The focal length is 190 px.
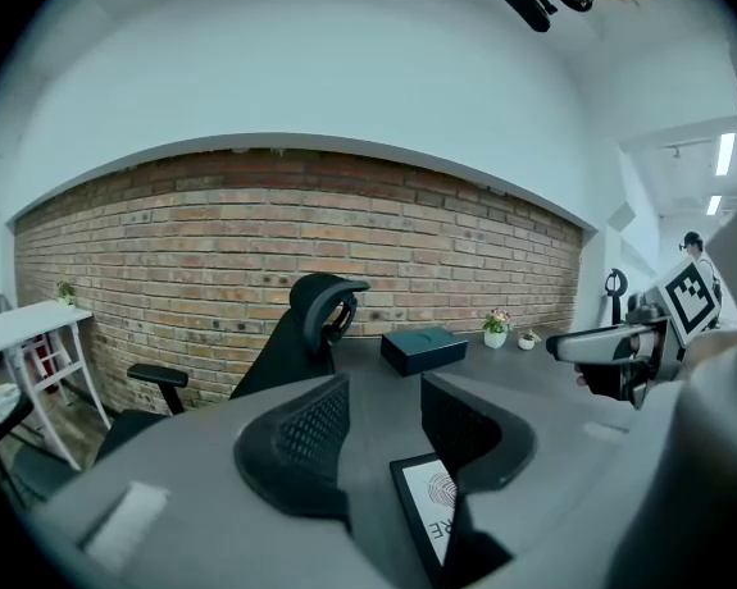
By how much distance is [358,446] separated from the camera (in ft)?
0.919

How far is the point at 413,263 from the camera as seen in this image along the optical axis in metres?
0.712

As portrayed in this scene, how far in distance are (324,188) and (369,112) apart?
0.955 feet

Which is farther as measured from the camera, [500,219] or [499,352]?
[500,219]

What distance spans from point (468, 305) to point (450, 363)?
34.5 centimetres

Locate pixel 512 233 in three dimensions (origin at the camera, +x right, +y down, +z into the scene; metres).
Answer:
(0.688, -0.290, 0.766)

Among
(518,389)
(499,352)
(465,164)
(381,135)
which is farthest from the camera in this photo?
(499,352)

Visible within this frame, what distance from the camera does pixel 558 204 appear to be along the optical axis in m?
0.645

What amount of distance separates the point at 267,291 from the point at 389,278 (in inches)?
17.17

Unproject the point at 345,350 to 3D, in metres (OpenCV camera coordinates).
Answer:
(-0.077, 0.183, 0.628)

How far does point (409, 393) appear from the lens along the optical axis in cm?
42.2

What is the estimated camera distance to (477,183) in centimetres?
69.2

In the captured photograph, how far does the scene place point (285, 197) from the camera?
59.5cm

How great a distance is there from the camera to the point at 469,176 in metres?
0.600

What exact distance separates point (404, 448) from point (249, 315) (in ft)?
2.092

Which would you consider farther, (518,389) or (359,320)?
(359,320)

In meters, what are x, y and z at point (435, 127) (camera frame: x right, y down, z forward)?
(0.213, -0.560, 0.496)

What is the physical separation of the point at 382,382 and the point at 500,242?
79.4 cm

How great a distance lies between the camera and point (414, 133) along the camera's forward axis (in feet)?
1.614

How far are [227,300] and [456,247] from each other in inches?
35.41

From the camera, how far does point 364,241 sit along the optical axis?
2.191ft

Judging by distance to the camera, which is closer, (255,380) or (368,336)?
(255,380)

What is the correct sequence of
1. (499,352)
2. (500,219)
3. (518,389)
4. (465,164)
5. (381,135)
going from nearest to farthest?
(518,389), (381,135), (465,164), (499,352), (500,219)
